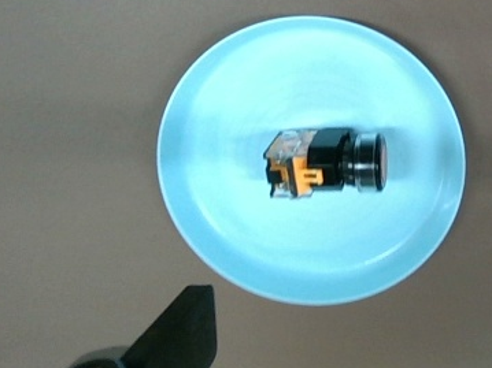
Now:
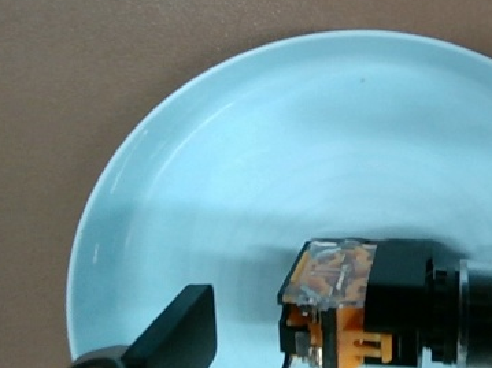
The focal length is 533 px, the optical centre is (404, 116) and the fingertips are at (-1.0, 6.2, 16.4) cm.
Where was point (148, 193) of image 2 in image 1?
[193, 109]
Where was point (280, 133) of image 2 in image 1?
[261, 74]
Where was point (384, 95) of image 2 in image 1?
[317, 50]
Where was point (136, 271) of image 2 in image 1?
[191, 147]
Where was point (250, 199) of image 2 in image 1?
[249, 108]
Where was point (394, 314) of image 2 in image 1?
[321, 160]
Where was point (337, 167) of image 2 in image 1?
[296, 89]
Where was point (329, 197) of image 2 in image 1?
[290, 106]
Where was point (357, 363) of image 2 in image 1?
[306, 186]
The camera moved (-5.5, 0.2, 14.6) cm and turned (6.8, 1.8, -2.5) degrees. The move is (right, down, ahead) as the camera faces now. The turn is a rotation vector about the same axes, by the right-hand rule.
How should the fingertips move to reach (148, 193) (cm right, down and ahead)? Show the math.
Same point in image 1: (193, 109)
Lens distortion: small, but there's too little parallax to triangulate reliably
Depth ≈ 16.7 cm
Right of the camera = (x - centre x) * depth / focal length = (148 - 404) * 16.7 / 533 = -8.0 cm
Down from the camera = (y - centre y) * depth / focal length = (193 - 116) * 16.7 / 533 = 2.4 cm
Offset = (right, down, depth) - fingertips = (-8.0, 2.4, 16.7) - (-1.0, 6.2, 16.4) = (-7.0, -3.8, 0.3) cm
Between the fingers? no
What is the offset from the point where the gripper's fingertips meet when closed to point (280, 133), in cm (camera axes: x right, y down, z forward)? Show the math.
Same point in image 1: (261, 74)
Lens distortion: small
Without the rotation = (261, 74) rotated by (-6.8, -1.8, 2.5) degrees = (244, 131)
Shift in x = 244 - 280 = -36 px
Pixels from centre = 244 - 404 = -160 px
Depth = (focal length * move right - pixels from centre * move ahead) / shift = (533 * (-5.5) - (-160) * 14.6) / (-36) = (-2931.5 - (-2336)) / (-36) = -595.5 / (-36) = 16.5 cm
Right of the camera = (x - centre x) * depth / focal length = (280 - 404) * 16.5 / 533 = -3.8 cm
Down from the camera = (y - centre y) * depth / focal length = (133 - 116) * 16.5 / 533 = 0.5 cm
Offset = (right, down, depth) - fingertips = (-3.8, 0.5, 16.5) - (-1.0, 6.2, 16.4) = (-2.8, -5.7, 0.1) cm
Between the fingers? no
